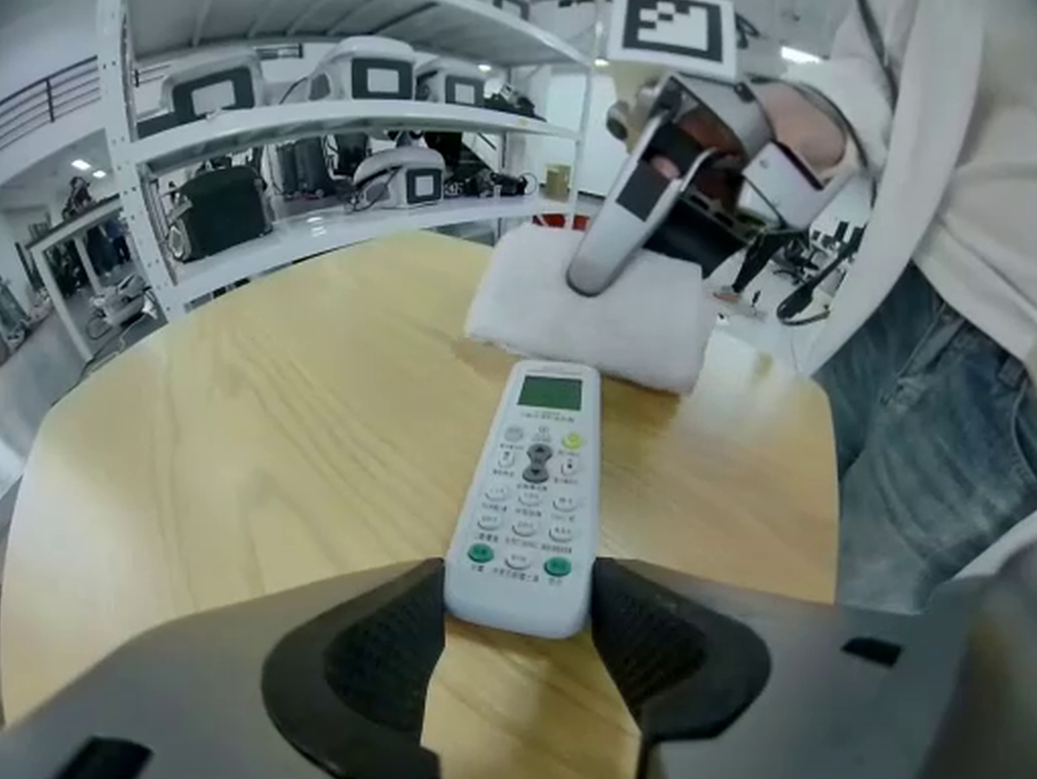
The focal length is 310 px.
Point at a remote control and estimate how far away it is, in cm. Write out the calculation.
Position in the image: (529, 495)
Opposite edges: (470, 487), (599, 506)
Size in pixels = sqrt((599 - 470)**2 + (506 - 487)**2) = 130 px
Real size ~ 4.6 cm
Depth = focal length * real size / size in pixels = 310 * 4.6 / 130 = 11.0 cm
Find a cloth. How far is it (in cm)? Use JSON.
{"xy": [586, 316], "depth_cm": 17.7}
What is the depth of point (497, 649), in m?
0.09
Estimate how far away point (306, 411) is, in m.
0.16
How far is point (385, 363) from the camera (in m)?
0.20
